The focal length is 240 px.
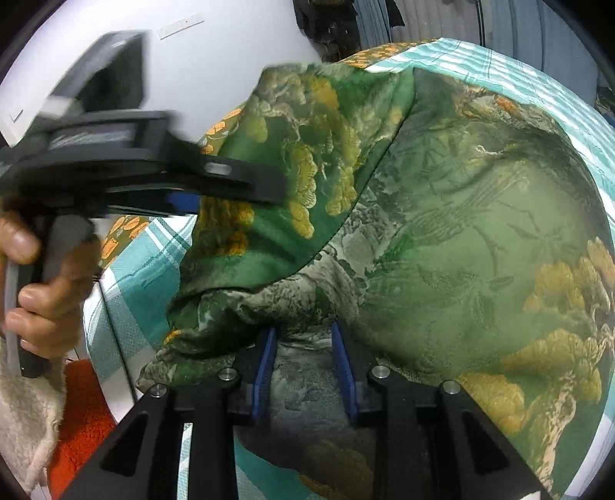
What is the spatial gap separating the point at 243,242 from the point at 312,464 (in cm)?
10.4

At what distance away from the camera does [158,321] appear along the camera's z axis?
0.19m

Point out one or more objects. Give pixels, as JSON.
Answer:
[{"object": "garment", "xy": [480, 239]}]

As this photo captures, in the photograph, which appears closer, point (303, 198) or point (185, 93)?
point (303, 198)

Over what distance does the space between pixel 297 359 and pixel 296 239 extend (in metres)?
0.06

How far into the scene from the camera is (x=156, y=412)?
0.05 meters

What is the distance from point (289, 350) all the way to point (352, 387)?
1.59 inches

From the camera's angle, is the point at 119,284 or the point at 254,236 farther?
the point at 119,284

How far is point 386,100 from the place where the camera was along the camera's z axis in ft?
0.40

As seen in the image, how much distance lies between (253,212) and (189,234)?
0.548 feet

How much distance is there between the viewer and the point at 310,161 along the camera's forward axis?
12.1cm

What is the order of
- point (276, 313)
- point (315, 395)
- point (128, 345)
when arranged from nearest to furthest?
1. point (315, 395)
2. point (276, 313)
3. point (128, 345)

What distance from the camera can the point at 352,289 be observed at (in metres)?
0.12

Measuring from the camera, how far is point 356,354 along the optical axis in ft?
0.27

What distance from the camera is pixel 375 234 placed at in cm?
12.6

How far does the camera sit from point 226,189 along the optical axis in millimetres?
97

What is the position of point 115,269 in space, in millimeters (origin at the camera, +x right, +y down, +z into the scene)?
(-261, 5, 249)

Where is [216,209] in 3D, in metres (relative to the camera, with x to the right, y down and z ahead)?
(-0.046, -0.029, 0.114)
